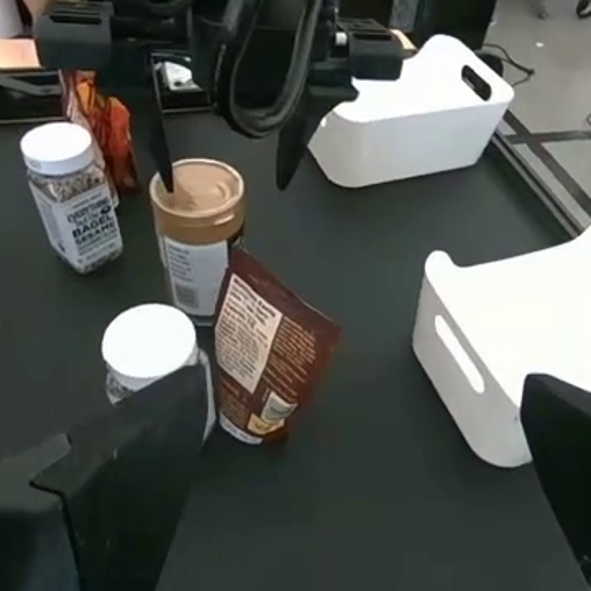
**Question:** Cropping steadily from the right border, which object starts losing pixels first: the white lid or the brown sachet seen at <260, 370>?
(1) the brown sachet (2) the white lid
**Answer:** 1

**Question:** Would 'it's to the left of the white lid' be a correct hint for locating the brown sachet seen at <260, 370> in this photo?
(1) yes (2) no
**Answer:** 2

